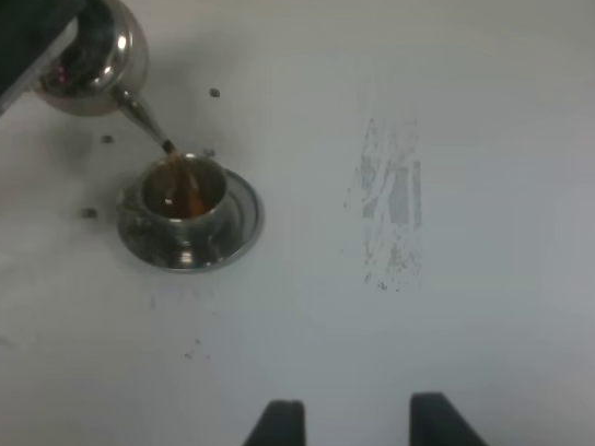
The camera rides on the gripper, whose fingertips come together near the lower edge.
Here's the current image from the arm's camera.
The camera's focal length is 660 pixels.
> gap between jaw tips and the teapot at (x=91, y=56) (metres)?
0.285
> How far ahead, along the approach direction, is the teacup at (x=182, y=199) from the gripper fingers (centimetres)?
31.9
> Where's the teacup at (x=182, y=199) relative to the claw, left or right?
left
